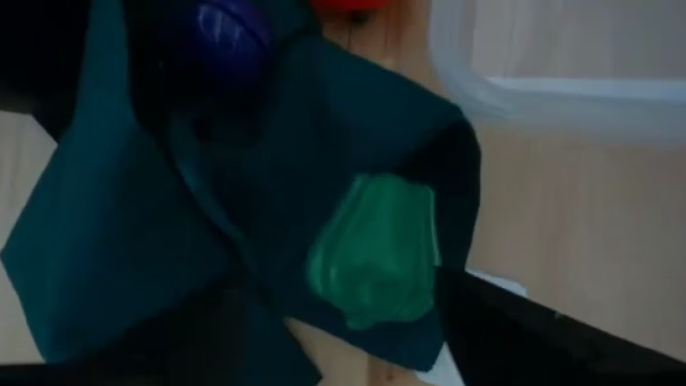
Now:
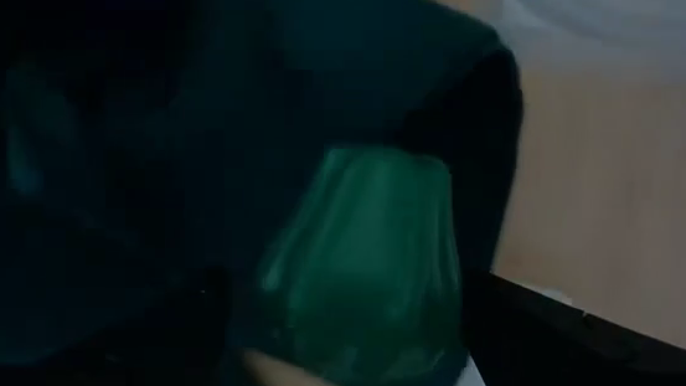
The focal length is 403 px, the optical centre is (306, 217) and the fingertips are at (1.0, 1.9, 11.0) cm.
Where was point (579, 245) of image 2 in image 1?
[528, 252]
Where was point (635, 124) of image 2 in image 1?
[560, 174]
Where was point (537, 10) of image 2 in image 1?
[477, 101]
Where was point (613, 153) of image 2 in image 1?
[547, 191]
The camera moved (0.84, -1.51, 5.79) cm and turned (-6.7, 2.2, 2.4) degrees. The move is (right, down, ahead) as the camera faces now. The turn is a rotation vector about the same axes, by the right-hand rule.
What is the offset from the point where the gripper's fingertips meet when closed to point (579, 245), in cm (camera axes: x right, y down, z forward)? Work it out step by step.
Match in image 1: (528, 252)
Lens distortion: small
Without the rotation = (528, 252) rotated by (6.7, -2.2, -2.4) degrees = (508, 196)
Parallax in x = 508 - 579 = -71 px
Pixels from centre = 508 - 306 = 202 px
Depth = (focal length × move right - pixels from centre × move ahead) / parallax = (403 × 0.84 - 202 × 5.79) / (-71) = (338.52 - 1169.58) / (-71) = -831.06 / (-71) = 11.7 cm
Right of the camera = (x - centre x) × depth / focal length = (579 - 306) × 11.7 / 403 = 7.9 cm
Down from the camera = (y - centre y) × depth / focal length = (245 - 217) × 11.7 / 403 = 0.8 cm
Offset = (right, down, depth) - fingertips = (7.9, 0.8, 11.7) - (1.0, 1.9, 11.0) = (6.9, -1.1, 0.7) cm
Is that point where the fingertips would close? no
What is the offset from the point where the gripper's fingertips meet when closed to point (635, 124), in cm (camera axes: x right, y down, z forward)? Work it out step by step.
Match in image 1: (560, 174)
Lens distortion: small
Without the rotation = (560, 174) rotated by (6.7, -2.2, -2.4) degrees = (541, 117)
Parallax in x = 541 - 635 = -94 px
Pixels from centre = 541 - 306 = 235 px
Depth = (focal length × move right - pixels from centre × move ahead) / parallax = (403 × 0.84 - 235 × 5.79) / (-94) = (338.52 - 1360.65) / (-94) = -1022.13 / (-94) = 10.9 cm
Right of the camera = (x - centre x) × depth / focal length = (635 - 306) × 10.9 / 403 = 8.9 cm
Down from the camera = (y - centre y) × depth / focal length = (124 - 217) × 10.9 / 403 = -2.5 cm
Offset = (right, down, depth) - fingertips = (8.9, -2.5, 10.9) - (1.0, 1.9, 11.0) = (7.9, -4.4, -0.1) cm
Is that point where the fingertips would close? no
